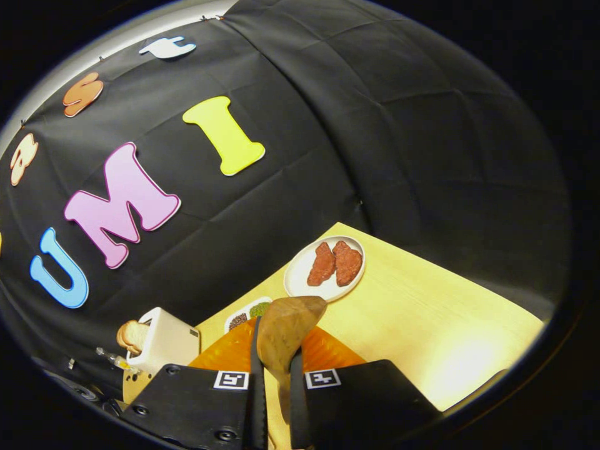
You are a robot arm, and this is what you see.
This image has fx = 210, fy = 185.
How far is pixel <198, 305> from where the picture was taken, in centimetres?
roughly 58.1 cm
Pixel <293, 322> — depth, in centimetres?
roughly 8.9 cm
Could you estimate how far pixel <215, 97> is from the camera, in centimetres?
roughly 51.5 cm
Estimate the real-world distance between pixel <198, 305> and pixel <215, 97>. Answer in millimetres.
roughly 839 mm
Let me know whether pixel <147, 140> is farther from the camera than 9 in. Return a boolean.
true
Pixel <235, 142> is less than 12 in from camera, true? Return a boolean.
false
